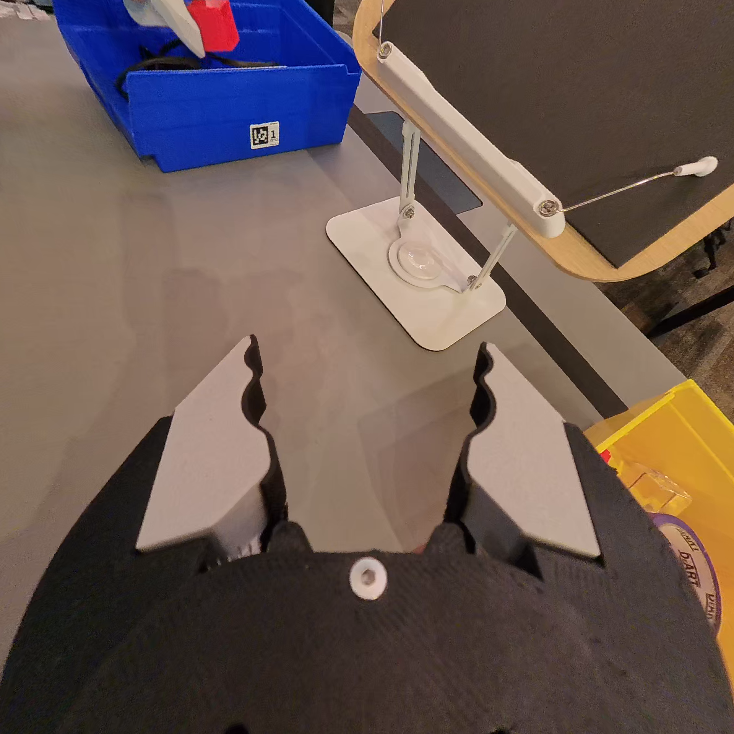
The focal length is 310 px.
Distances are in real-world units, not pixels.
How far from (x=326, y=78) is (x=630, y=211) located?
37.9 centimetres

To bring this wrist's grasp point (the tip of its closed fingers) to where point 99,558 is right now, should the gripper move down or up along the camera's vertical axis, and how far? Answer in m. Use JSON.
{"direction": "down", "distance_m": 0.049}

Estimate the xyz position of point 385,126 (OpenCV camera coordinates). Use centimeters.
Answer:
(3.2, -42.0, 53.8)

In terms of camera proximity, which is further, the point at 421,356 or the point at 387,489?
the point at 421,356

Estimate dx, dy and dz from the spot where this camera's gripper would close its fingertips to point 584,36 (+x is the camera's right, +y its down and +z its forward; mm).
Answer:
(149, -213, 60)

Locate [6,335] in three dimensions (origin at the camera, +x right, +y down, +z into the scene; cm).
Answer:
(-30.1, -2.7, 25.7)

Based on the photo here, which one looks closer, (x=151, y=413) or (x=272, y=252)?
(x=151, y=413)

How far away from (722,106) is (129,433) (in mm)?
467

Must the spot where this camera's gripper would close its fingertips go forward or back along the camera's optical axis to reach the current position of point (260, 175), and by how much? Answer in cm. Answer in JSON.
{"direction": "forward", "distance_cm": 25.9}

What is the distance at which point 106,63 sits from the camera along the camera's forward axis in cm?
39.6

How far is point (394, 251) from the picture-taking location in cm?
40.1

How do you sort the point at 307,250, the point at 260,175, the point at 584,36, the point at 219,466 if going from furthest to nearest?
the point at 260,175 → the point at 307,250 → the point at 584,36 → the point at 219,466

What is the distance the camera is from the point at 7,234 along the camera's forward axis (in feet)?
0.962

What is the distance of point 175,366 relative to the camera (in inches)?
11.02

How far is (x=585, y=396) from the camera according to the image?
38.4 cm

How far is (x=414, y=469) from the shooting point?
0.962 feet

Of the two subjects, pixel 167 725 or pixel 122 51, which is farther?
pixel 122 51

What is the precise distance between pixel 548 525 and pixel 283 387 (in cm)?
26.3

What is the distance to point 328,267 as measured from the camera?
373 mm

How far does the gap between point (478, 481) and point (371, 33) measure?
38.2 centimetres

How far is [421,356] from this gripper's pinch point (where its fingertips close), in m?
0.208

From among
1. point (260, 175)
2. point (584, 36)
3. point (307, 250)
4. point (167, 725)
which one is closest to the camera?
point (167, 725)

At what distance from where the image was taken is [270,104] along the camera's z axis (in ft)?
1.214

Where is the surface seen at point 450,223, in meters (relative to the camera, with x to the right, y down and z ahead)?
(0.126, -0.217, 0.466)

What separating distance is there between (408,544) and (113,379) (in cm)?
28.9

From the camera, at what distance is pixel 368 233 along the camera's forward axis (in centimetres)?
40.9

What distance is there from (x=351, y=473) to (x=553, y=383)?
27.6 cm
